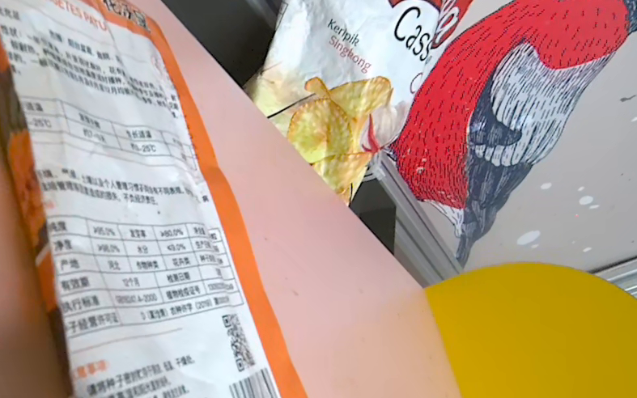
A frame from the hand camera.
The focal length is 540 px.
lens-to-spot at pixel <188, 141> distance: 178 mm
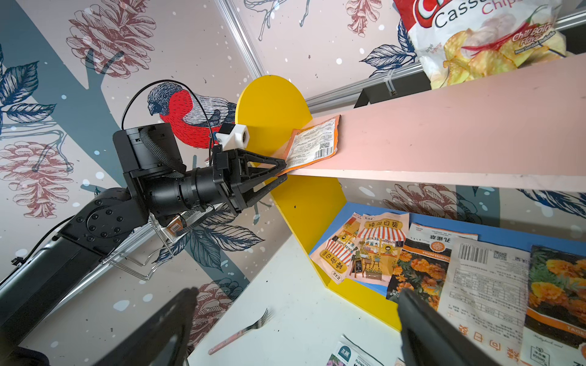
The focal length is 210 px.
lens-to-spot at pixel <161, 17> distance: 587 mm
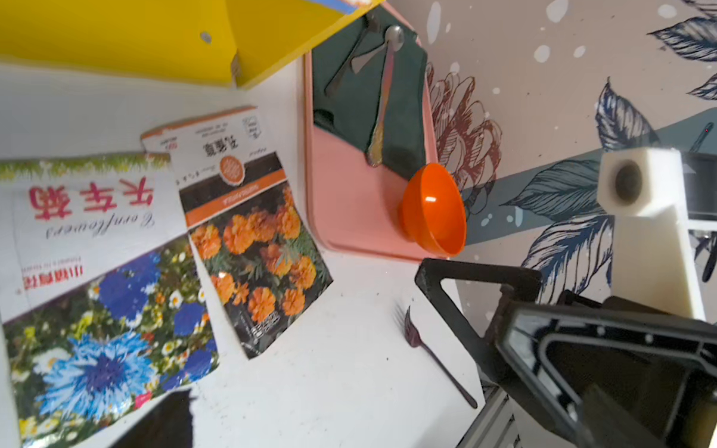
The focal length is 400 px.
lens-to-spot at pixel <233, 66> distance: 351 mm
